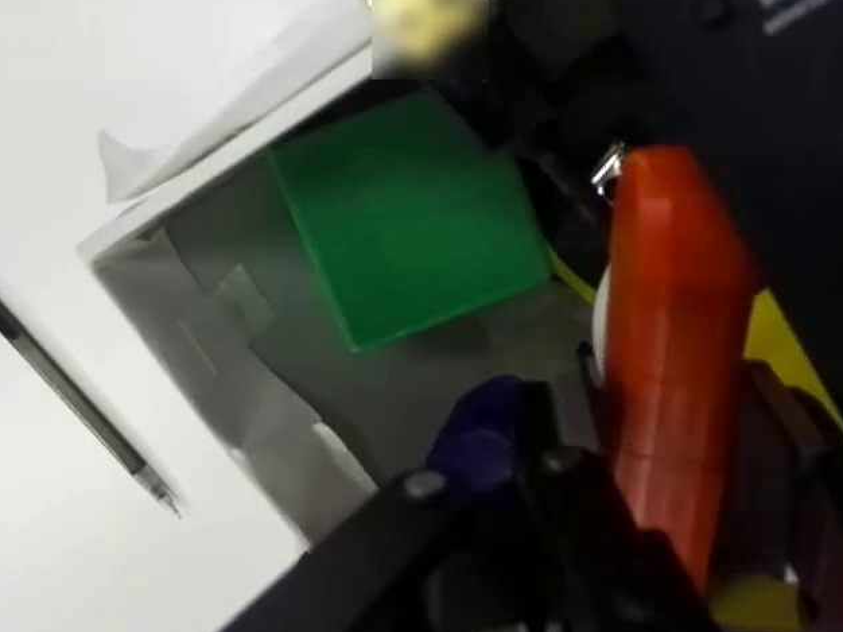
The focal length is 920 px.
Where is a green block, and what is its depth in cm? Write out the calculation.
Pixel: (412, 213)
Endpoints: (372, 109), (451, 318)
Size in pixels = sqrt((451 - 372)^2 + (318 - 109)^2) = 223 px
Real size ≈ 4.6 cm
Distance = focal length * real size / size in pixels = 920 * 4.6 / 223 = 19.0 cm
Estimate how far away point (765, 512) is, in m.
0.142
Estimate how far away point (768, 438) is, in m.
0.141
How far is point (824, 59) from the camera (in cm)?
10.1
